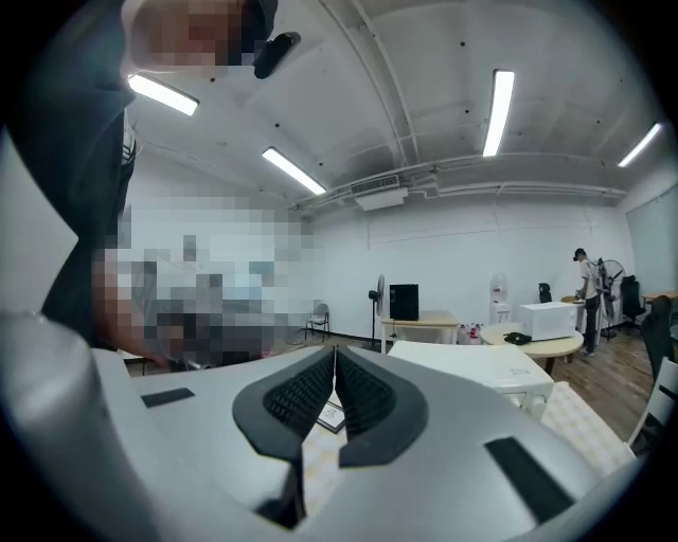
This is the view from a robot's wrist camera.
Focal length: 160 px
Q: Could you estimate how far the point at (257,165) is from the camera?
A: 2368 millimeters.
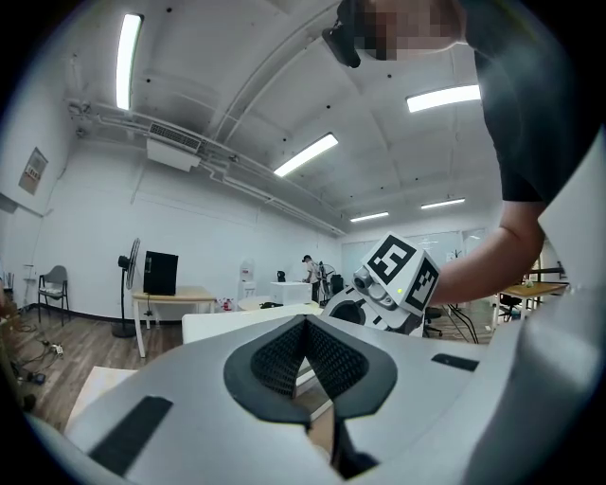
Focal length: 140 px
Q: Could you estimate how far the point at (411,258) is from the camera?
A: 134 millimeters.
